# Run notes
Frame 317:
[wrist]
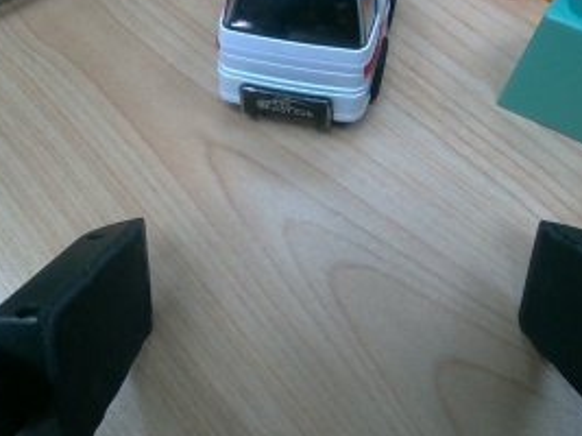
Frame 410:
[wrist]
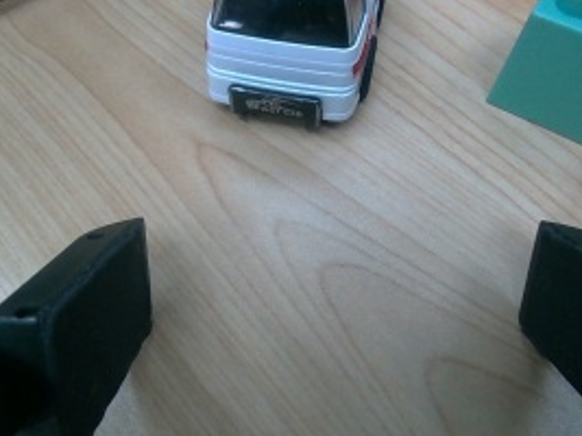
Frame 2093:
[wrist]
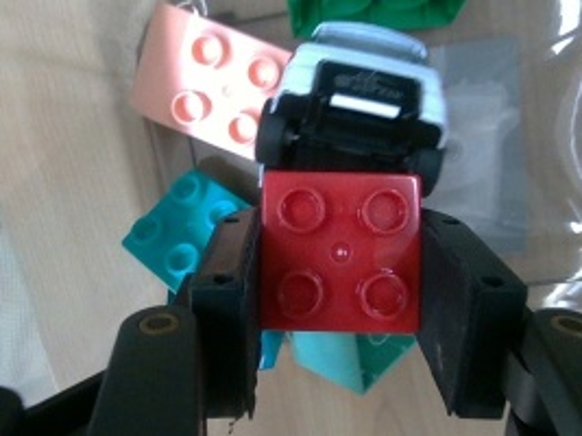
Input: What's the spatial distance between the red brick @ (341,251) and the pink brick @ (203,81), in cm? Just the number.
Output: 6.8
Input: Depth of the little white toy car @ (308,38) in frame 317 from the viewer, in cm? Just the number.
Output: 10.5
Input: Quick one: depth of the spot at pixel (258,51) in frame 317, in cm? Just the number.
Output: 10.8
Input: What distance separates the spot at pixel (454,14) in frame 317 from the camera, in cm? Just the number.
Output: 14.8
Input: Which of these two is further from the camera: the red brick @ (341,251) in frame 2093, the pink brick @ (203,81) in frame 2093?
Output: pink brick
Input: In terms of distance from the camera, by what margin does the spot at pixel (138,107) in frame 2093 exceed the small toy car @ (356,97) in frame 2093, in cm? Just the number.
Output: 4.5
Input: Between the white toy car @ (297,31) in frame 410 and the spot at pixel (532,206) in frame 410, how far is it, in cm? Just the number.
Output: 6.9
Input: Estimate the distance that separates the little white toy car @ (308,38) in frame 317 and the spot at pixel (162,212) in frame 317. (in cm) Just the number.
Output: 5.2
